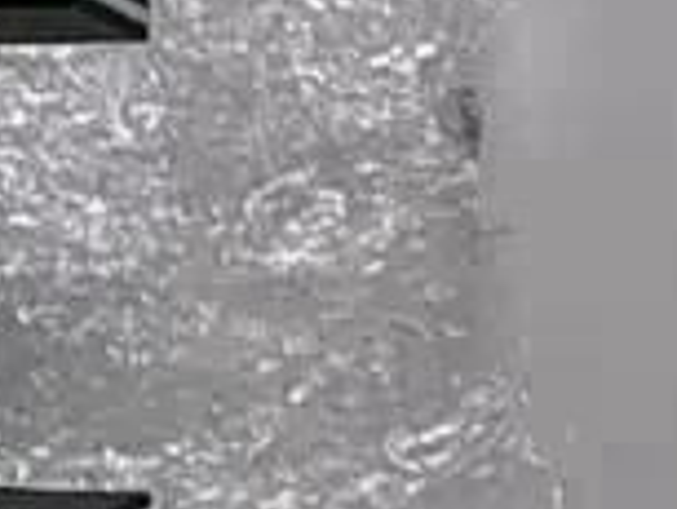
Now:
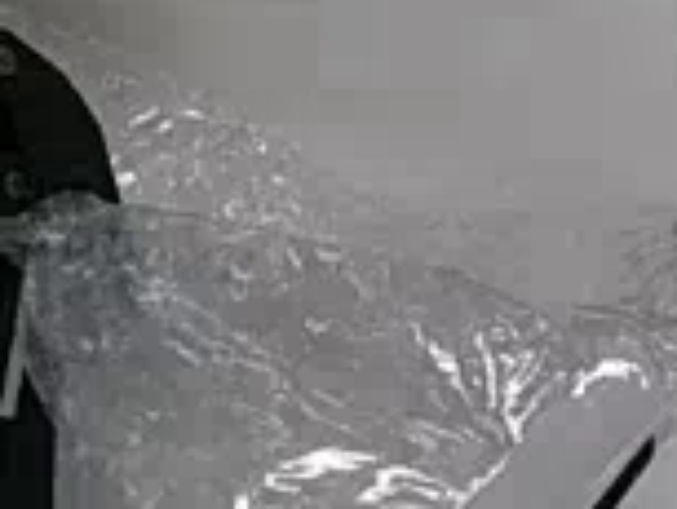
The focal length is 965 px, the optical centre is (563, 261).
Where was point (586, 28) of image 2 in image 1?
out of view
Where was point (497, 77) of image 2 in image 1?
out of view
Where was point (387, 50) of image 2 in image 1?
out of view
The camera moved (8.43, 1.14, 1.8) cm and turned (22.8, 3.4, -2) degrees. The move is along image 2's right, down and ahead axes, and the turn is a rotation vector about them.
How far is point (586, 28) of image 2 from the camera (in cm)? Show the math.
Same point in image 1: out of view, so can't triangulate
Depth by eye ≈ 48.9 cm
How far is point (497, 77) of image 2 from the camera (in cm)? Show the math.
Same point in image 1: out of view, so can't triangulate
Depth by eye ≈ 45.2 cm
